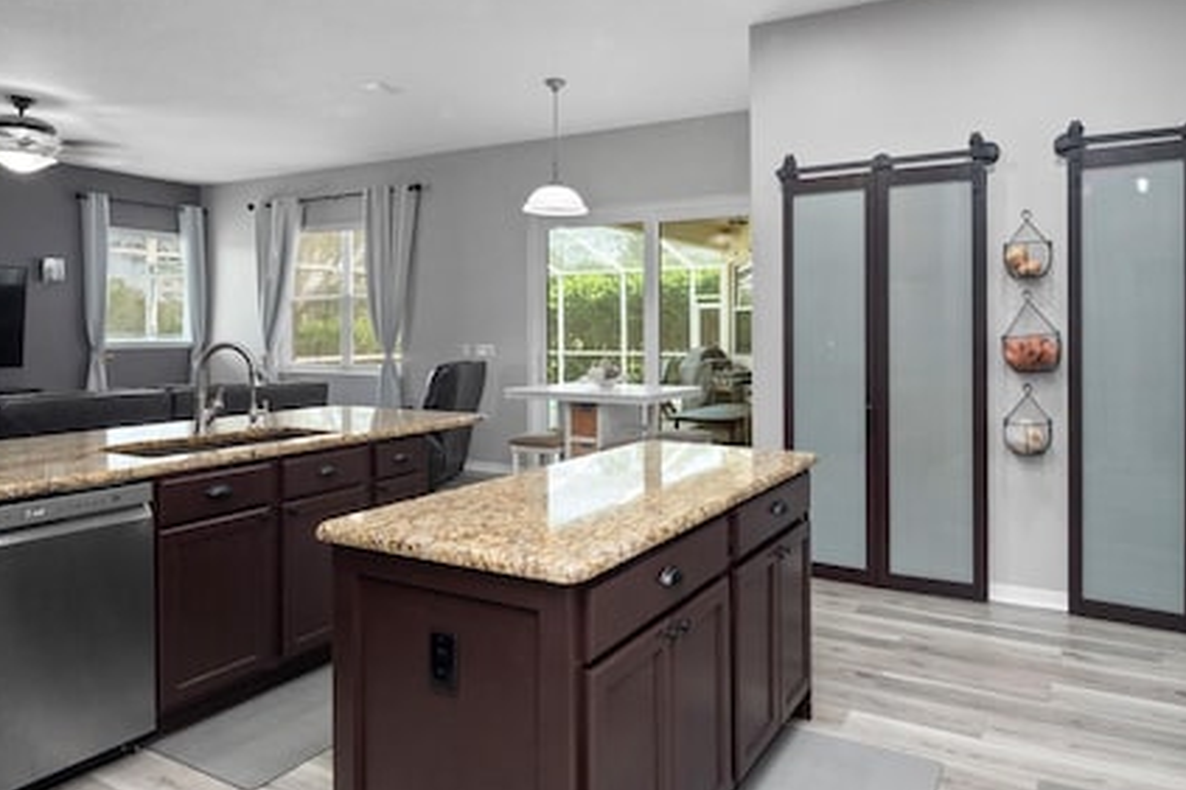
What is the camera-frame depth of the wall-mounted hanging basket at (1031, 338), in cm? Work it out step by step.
Opposite edges: (1028, 290), (1028, 376)
Actual span parallel to the image plane ≈ 39.5 cm
Span in pixels = 376 - 290 = 86 px
Focal length ≈ 780 px
Depth = focal length * actual span / span in pixels = 780 * 39.5 / 86 = 358.3 cm
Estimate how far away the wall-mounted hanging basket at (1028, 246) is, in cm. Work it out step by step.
Opposite edges: (1028, 210), (1028, 282)
Actual span parallel to the image plane ≈ 33.1 cm
Span in pixels = 282 - 210 = 72 px
Depth = focal length * actual span / span in pixels = 780 * 33.1 / 72 = 358.6 cm
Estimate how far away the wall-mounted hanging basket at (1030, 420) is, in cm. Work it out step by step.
Opposite edges: (1028, 382), (1028, 459)
Actual span parallel to the image plane ≈ 35.3 cm
Span in pixels = 459 - 382 = 77 px
Depth = focal length * actual span / span in pixels = 780 * 35.3 / 77 = 357.6 cm
